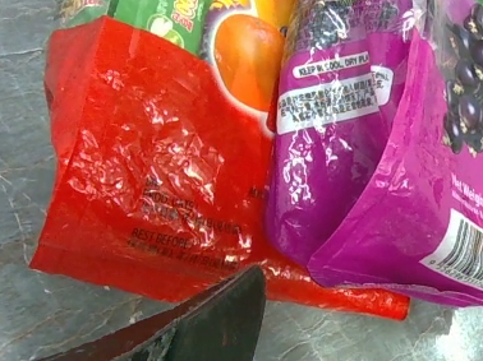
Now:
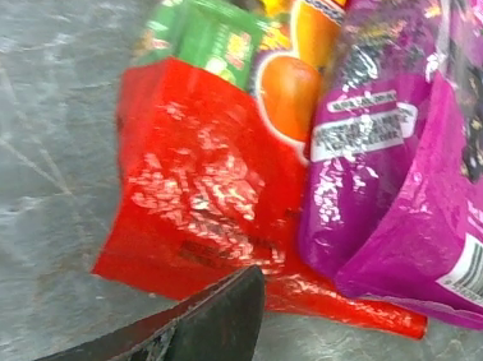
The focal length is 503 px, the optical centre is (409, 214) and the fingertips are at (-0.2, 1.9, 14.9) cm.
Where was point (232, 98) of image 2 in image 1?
[182, 64]
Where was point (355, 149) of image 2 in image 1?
[326, 119]
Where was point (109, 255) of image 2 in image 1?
[47, 248]
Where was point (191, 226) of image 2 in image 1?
[140, 212]
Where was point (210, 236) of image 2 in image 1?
[164, 222]
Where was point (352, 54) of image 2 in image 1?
[317, 11]
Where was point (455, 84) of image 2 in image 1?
[434, 44]
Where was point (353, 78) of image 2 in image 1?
[320, 38]
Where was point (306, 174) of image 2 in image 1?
[271, 148]
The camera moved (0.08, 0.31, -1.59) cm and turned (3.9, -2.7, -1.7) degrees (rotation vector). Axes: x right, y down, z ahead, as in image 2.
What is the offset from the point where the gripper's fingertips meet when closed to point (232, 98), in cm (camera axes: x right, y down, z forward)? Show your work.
Match in image 1: (182, 64)
Lens distortion: small, but the parallax is too slight for a reliable depth
Estimated depth ~ 17.4 cm
Right of the camera = (x - centre x) * depth / focal length = (232 - 409) * 17.4 / 503 = -6.1 cm
Down from the camera = (y - centre y) * depth / focal length = (98 - 214) * 17.4 / 503 = -4.0 cm
From the fingertips = (right, down, depth) - fingertips = (-6.1, -4.0, 17.4) - (-0.2, 1.9, 14.9) = (-5.9, -5.9, 2.5) cm
Between the fingers? no
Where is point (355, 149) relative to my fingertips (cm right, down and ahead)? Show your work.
Match in image 1: (326, 119)
Lens distortion: small
Without the rotation = (326, 119) rotated by (-3.9, 2.7, 1.7) degrees = (353, 153)
Shift in y = 153 - 149 = 4 px, too small to triangulate
Estimated depth ~ 18.1 cm
Right of the camera = (x - centre x) * depth / focal length = (355 - 409) * 18.1 / 503 = -1.9 cm
Down from the camera = (y - centre y) * depth / focal length = (149 - 214) * 18.1 / 503 = -2.3 cm
From the fingertips = (right, down, depth) - fingertips = (-1.9, -2.3, 18.1) - (-0.2, 1.9, 14.9) = (-1.7, -4.2, 3.2) cm
Between the fingers? no
